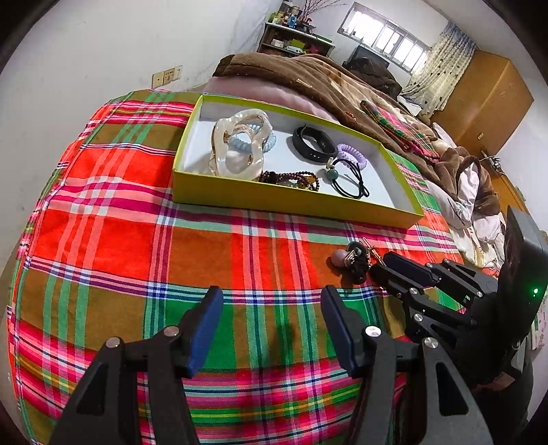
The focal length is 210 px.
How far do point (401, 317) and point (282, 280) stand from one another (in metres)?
0.127

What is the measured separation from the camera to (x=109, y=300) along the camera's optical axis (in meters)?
0.099

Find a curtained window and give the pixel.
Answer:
(387, 38)

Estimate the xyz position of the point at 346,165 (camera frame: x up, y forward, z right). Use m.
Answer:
(0.093, 0.258, 0.101)

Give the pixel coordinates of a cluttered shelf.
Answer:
[291, 38]

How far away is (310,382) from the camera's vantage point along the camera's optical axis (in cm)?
11.4

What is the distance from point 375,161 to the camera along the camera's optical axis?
0.297 metres

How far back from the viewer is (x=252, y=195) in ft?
0.513

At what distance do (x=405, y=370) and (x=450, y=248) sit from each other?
323mm

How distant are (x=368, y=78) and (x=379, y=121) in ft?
5.311

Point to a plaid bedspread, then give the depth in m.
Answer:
(103, 240), 0.114 m

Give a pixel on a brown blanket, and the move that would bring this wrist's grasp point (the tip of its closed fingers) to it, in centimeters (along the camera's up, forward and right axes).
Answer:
(308,75), offset (47.4, 32.1, 10.5)

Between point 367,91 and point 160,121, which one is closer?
point 160,121

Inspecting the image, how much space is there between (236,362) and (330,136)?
29.4 cm

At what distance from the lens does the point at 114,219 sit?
12.4cm

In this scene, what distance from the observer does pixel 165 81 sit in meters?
0.824

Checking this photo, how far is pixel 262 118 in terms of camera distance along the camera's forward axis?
0.171 meters

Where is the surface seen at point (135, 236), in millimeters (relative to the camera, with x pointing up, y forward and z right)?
(-1, 126, -95)

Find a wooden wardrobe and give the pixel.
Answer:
(486, 99)

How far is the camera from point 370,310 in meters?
0.156

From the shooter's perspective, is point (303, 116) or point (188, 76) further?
point (188, 76)

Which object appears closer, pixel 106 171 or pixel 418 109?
pixel 106 171
